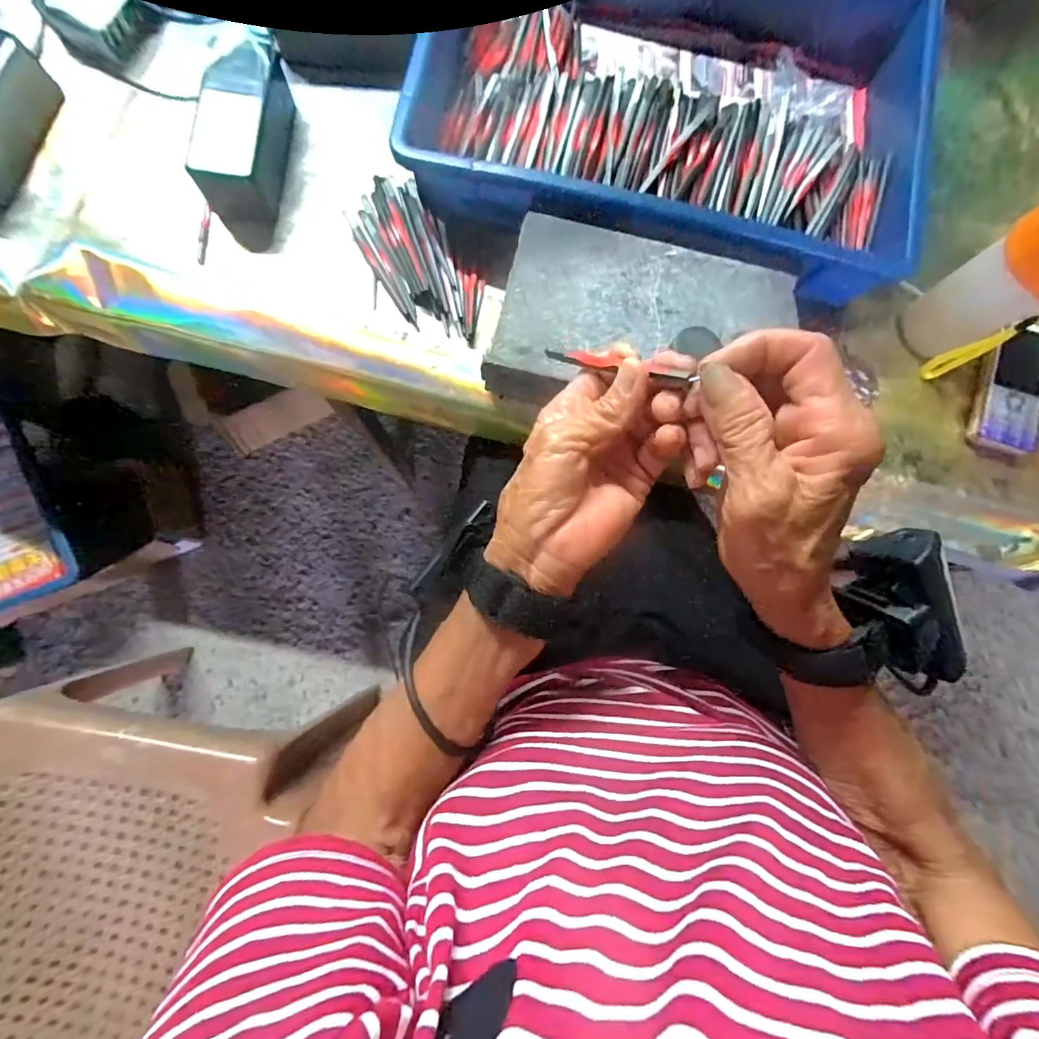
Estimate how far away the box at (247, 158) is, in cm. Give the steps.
Opposite edges: (267, 44), (229, 232)
Physical size ≈ 16.3 cm
Apparent size = √((267 - 229)² + (232 - 44)²) = 192 px
Focal length ≈ 490 px
Distance = focal length × physical size / apparent size = 490 × 16.3 / 192 = 41.6 cm
